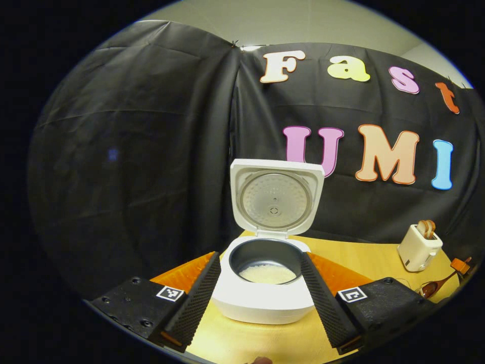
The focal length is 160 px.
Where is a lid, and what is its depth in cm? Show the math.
Location: (275, 185)
Endpoints: (232, 196), (318, 201)
Span in pixels = sqrt((318 - 232)^2 + (201 - 196)^2) = 86 px
True span: about 22.0 cm
Depth = focal length * true span / span in pixels = 160 * 22.0 / 86 = 40.9 cm
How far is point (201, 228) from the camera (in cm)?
77.2
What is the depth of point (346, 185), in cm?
68.9
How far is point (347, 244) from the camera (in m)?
0.623
